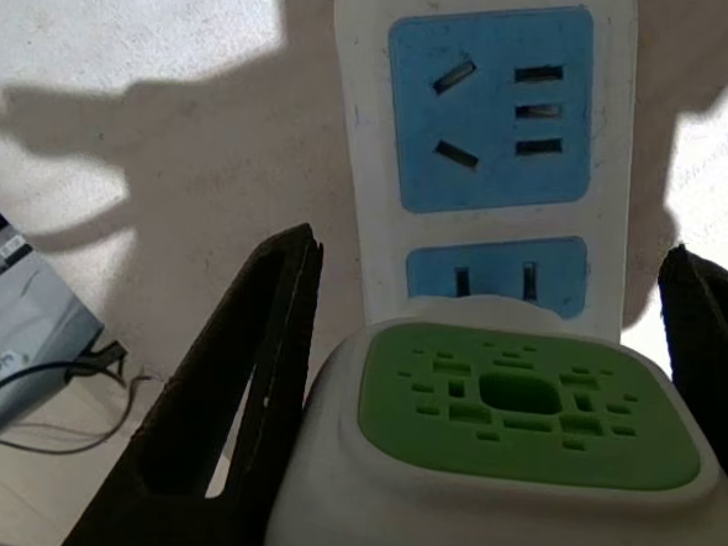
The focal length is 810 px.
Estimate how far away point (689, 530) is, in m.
0.074
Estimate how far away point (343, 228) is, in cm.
19.4
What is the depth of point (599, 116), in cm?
15.7
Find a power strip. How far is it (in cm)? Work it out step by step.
Location: (484, 8)
Endpoints: (343, 84), (632, 98)
Size in the image = sqrt((632 - 343)**2 + (98 - 84)**2) = 289 px
Actual size ~ 5.7 cm
Distance = focal length * actual size / size in the image = 810 * 5.7 / 289 = 16.0 cm
